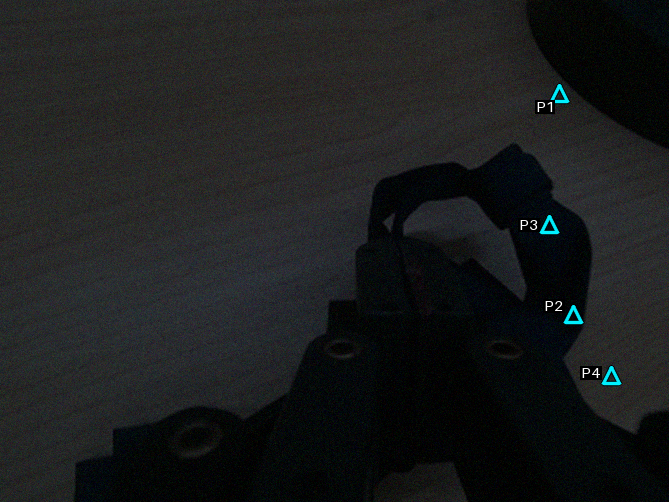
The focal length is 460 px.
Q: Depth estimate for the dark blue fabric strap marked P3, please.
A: about 96 millimeters
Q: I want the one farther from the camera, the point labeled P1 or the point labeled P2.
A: the point labeled P1
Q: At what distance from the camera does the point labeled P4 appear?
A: about 118 millimeters
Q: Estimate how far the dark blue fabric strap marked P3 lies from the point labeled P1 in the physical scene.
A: about 100 millimeters
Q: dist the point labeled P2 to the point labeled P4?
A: about 35 millimeters
